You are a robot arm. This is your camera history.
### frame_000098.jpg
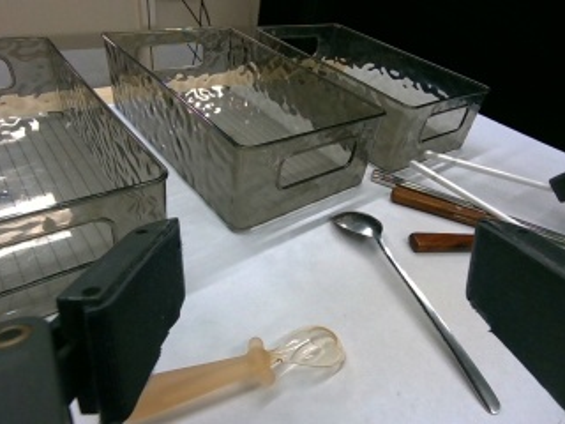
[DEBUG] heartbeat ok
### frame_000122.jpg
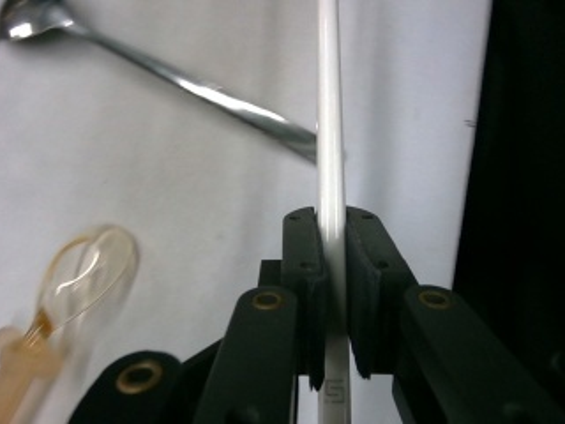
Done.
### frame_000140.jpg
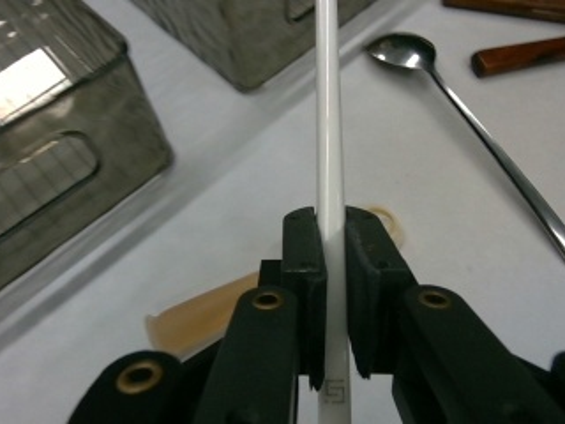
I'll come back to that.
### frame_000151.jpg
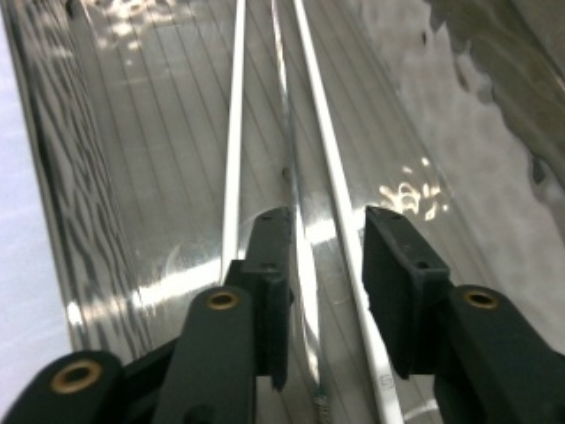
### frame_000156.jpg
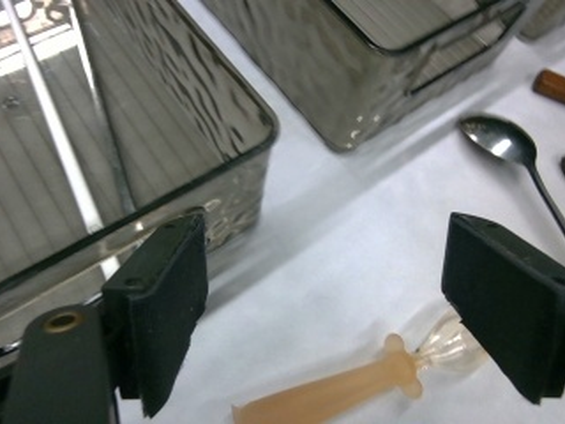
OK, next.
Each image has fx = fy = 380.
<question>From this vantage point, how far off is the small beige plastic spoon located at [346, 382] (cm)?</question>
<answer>The small beige plastic spoon located at [346, 382] sits about 15.9 cm away.</answer>
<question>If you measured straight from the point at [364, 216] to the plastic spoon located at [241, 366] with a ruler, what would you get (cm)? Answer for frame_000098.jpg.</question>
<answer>16.9 cm</answer>
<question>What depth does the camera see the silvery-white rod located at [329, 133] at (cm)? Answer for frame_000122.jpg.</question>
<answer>Looks like 12.7 cm.</answer>
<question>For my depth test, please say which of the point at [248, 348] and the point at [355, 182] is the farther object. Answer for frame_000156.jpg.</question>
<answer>The point at [355, 182] is farther.</answer>
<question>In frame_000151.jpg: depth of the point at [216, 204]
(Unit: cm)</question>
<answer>That's 16.7 cm.</answer>
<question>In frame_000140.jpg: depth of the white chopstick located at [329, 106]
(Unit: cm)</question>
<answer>It's about 14.0 cm away.</answer>
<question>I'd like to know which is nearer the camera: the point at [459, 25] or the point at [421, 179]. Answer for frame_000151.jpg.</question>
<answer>It looks like the point at [459, 25] is nearer.</answer>
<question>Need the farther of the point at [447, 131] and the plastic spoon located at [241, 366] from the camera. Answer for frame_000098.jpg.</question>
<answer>The point at [447, 131] lies farther out.</answer>
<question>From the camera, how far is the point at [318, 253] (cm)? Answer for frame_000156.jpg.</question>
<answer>Roughly 19.4 cm.</answer>
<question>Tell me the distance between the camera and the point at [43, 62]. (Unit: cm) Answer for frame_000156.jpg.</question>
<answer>The camera is 22.1 cm from the point at [43, 62].</answer>
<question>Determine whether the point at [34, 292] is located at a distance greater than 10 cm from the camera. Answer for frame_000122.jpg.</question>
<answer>Yes</answer>
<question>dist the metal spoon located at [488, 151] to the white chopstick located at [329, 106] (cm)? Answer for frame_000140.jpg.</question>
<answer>Roughly 12.1 cm in a straight line.</answer>
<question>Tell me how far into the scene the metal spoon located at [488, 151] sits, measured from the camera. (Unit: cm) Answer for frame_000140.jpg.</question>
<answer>Approximately 21.0 cm.</answer>
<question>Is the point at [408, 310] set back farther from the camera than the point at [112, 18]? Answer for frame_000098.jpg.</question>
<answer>No</answer>
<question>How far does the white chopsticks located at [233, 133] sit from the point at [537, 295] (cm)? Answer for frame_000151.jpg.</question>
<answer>Just about 14.9 cm.</answer>
